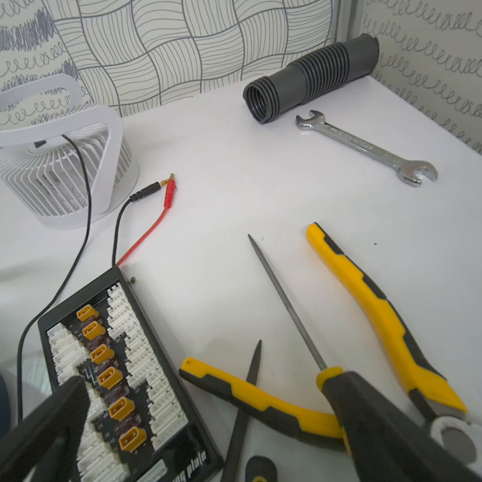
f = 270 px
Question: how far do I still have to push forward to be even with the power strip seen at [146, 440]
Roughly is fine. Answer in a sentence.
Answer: To be level with the power strip seen at [146, 440], the gripper must still advance 1 in.

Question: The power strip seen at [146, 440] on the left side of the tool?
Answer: Yes

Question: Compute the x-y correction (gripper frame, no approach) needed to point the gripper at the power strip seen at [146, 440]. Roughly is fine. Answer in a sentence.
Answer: Move the gripper 1 in to the left and 3 in down.

